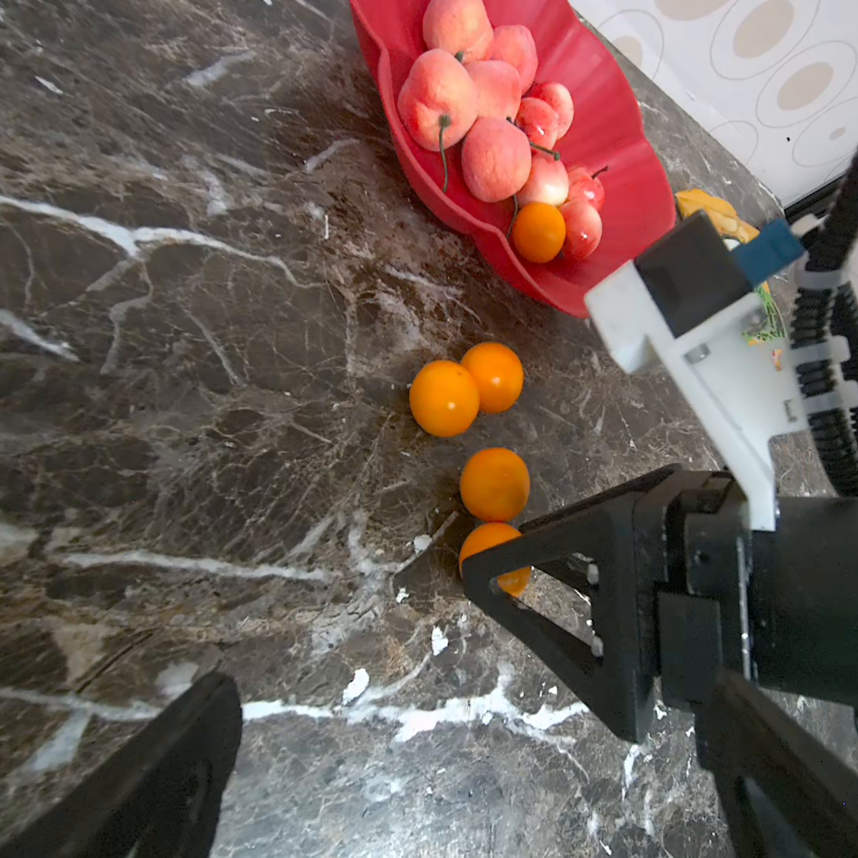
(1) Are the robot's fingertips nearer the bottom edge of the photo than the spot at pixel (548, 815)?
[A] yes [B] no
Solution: B
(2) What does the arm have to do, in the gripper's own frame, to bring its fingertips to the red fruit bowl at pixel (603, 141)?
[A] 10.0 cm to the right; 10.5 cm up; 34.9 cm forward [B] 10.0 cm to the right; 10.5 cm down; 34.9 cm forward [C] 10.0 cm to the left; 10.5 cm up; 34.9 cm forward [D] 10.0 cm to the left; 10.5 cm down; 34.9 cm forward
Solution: A
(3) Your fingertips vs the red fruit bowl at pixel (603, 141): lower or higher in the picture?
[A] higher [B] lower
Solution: B
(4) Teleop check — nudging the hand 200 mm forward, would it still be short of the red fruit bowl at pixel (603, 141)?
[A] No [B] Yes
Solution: B
